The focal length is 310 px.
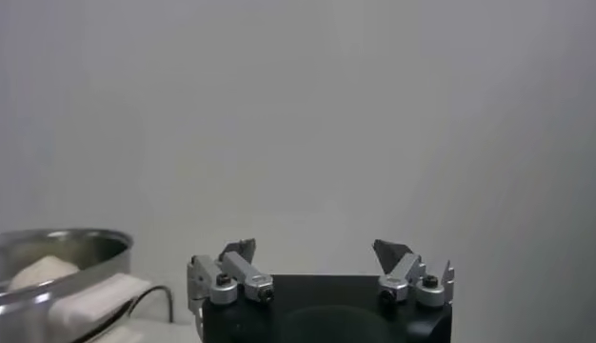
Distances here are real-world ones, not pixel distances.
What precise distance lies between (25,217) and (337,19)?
67.4 cm

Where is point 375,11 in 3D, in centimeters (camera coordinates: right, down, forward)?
(12.0, -24.6, 47.7)

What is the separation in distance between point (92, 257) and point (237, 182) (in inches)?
9.81

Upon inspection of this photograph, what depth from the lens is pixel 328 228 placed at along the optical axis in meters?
0.547

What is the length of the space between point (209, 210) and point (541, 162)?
559mm

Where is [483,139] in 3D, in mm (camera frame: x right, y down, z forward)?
(296, -51, 492)

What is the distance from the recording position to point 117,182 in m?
0.572

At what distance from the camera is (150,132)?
566mm

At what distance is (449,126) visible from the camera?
0.497m

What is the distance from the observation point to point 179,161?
1.865ft

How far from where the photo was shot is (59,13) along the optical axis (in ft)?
1.758

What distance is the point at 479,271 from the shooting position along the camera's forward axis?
51.5 centimetres

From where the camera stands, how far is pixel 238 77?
1.726 ft

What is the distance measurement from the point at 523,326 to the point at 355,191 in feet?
1.182

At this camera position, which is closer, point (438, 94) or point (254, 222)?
point (438, 94)

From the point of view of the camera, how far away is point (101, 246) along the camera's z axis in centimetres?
47.3

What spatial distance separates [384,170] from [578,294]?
371 millimetres

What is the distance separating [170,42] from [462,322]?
0.690 metres

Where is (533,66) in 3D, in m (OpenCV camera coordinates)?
(0.357, -0.159, 0.463)

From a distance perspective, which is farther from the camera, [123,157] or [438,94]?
[123,157]
